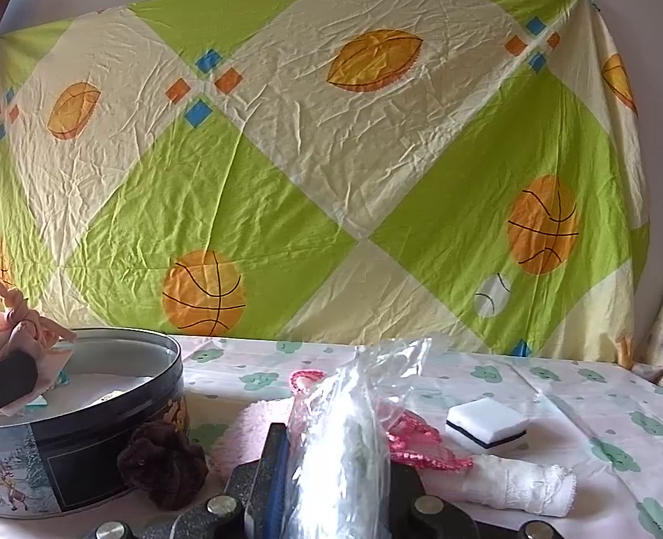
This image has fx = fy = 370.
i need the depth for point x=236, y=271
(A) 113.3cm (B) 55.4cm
(B)
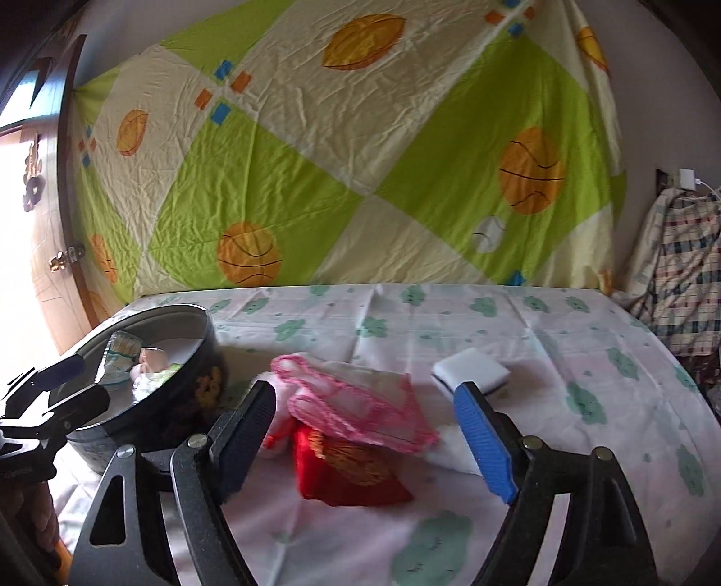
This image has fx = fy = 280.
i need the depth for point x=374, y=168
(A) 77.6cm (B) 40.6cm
(B)
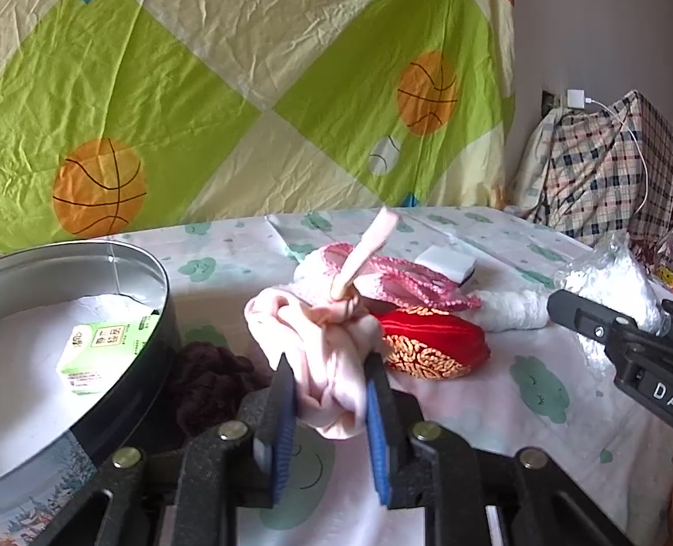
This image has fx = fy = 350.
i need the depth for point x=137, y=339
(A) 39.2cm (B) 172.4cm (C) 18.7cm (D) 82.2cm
(C)
